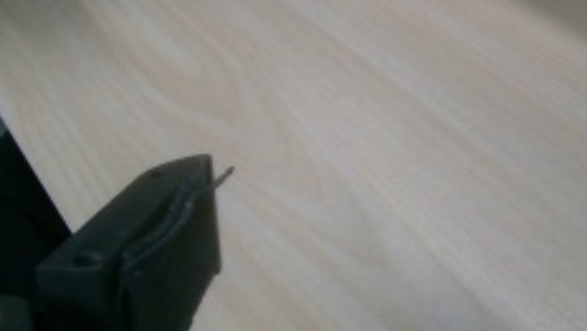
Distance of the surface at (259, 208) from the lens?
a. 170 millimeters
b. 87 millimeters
a.
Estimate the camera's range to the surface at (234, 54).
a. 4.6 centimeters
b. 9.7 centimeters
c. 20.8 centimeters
c.
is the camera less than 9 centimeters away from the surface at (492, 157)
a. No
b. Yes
a.
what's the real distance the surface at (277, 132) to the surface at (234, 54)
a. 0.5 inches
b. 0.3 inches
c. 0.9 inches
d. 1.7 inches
d.
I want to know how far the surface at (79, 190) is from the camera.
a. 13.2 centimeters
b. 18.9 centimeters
b.
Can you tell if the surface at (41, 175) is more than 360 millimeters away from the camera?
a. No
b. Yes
a.
